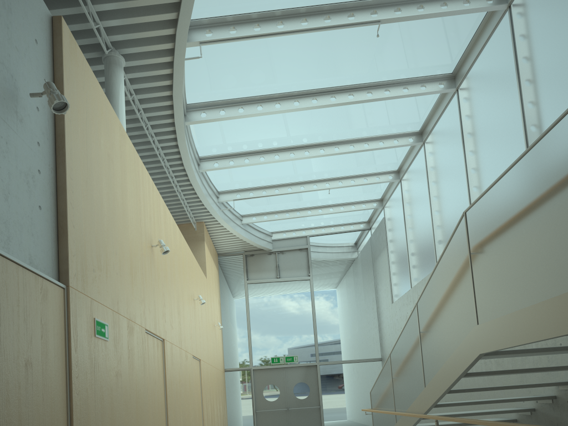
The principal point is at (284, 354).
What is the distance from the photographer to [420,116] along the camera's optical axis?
28.9 ft

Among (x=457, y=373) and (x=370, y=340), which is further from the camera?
(x=370, y=340)

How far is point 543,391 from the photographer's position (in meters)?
5.79

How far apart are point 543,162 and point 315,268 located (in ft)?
37.8

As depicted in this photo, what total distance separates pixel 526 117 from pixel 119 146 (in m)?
4.84

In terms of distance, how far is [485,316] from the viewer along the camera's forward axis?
3.86m

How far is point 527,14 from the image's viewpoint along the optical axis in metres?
5.64

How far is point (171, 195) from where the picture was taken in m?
9.75

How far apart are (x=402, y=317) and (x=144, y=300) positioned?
775 centimetres

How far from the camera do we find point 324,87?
7.54 metres

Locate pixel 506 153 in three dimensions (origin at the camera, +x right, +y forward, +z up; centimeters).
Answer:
(299, 635, 270)

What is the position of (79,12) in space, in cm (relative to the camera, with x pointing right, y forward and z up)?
(-211, 485, 352)

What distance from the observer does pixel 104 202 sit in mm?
4198

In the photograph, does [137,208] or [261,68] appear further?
[261,68]

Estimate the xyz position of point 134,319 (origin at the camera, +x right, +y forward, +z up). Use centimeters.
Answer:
(-155, 488, 36)

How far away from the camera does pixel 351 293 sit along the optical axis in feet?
46.9

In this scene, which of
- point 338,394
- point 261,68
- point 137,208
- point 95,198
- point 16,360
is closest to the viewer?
point 16,360

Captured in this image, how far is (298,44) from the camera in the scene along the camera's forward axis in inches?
255

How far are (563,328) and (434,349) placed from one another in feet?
7.50

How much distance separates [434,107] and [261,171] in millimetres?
3649

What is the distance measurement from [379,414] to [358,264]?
7447mm

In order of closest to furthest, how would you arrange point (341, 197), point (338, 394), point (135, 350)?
point (135, 350), point (341, 197), point (338, 394)

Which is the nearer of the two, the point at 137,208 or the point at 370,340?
the point at 137,208
